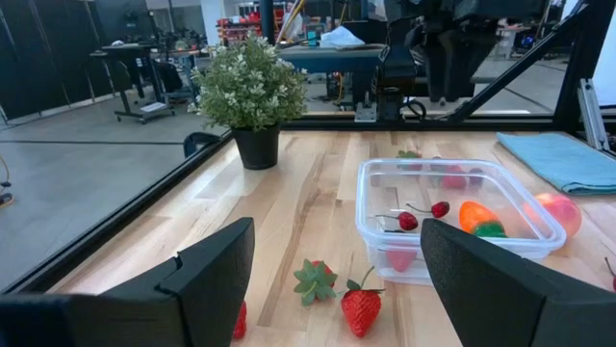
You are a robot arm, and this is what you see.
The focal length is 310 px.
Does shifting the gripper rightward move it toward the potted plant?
No.
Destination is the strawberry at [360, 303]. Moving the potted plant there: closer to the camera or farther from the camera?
Closer.
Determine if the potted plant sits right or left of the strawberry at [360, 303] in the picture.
Left.
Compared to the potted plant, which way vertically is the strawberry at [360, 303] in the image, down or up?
Down.
